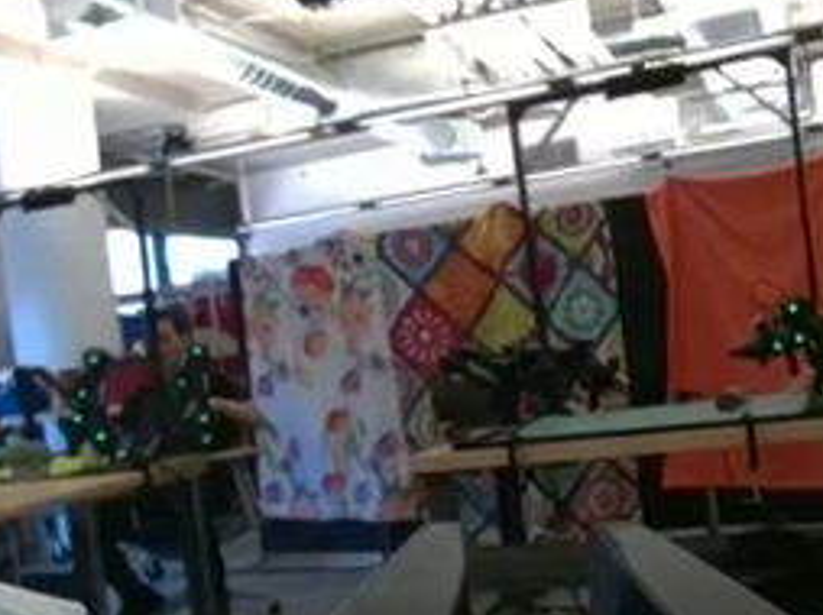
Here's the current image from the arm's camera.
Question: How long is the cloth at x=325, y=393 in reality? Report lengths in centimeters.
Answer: about 137 cm

